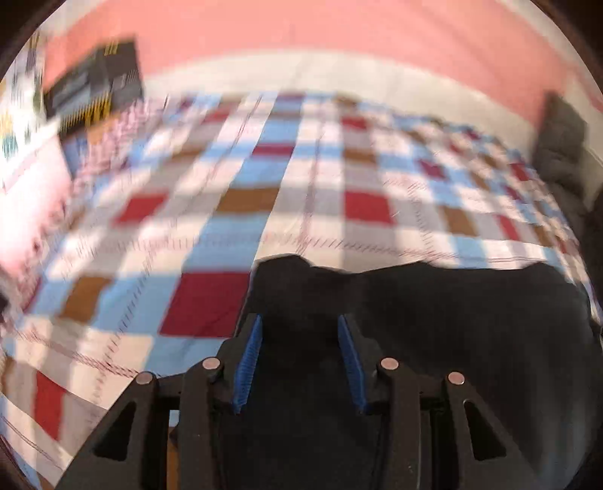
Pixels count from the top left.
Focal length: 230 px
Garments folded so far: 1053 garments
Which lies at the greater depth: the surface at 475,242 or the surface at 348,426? The surface at 475,242.
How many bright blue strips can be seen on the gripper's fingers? There are two bright blue strips.
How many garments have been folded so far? 1053 garments
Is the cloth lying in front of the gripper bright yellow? No, it's black.
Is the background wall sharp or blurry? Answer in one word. Blurry
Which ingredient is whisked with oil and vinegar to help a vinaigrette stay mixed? Mustard
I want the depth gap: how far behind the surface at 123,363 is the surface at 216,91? 15.4 inches.
